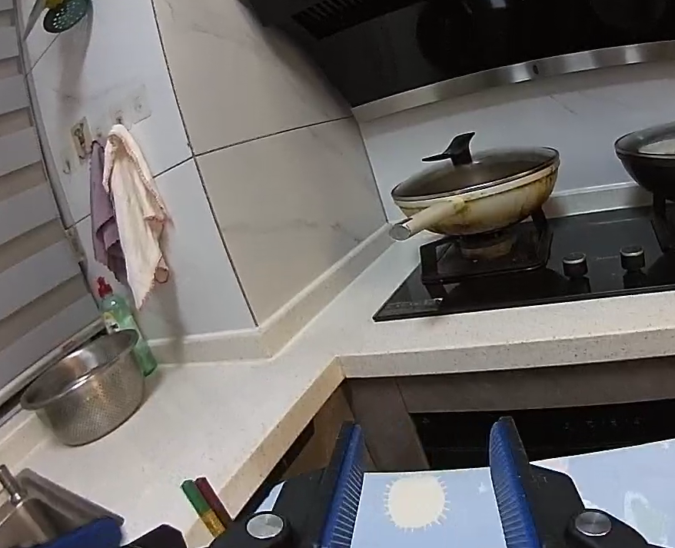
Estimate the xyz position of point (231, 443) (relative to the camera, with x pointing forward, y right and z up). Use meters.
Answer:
(0.579, -0.142, -0.213)

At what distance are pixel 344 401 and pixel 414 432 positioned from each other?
12.5 centimetres

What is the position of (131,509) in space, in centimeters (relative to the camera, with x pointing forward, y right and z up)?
(50.2, -27.0, -27.9)

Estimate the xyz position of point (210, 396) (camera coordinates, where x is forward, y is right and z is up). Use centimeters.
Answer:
(73.4, -21.0, -19.0)

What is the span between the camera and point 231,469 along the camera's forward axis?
52.3 centimetres

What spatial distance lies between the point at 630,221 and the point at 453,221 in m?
0.388

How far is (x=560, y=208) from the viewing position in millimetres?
1004

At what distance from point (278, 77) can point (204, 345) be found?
1.802 ft

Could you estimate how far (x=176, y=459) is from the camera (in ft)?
1.911

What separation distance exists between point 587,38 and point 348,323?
2.428 ft

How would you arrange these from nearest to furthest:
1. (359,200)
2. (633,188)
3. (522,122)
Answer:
(633,188)
(522,122)
(359,200)

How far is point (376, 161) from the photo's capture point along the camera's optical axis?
120.9 centimetres

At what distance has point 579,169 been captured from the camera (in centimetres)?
97.2

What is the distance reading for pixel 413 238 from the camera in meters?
1.210

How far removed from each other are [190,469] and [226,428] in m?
0.086

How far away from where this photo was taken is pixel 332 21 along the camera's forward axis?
892 mm

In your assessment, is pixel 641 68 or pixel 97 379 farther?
pixel 641 68

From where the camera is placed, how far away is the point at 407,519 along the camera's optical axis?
1.374 feet

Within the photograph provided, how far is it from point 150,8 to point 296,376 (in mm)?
643

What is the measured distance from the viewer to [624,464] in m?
0.364

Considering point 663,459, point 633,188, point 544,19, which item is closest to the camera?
point 663,459

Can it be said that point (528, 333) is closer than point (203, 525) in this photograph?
No
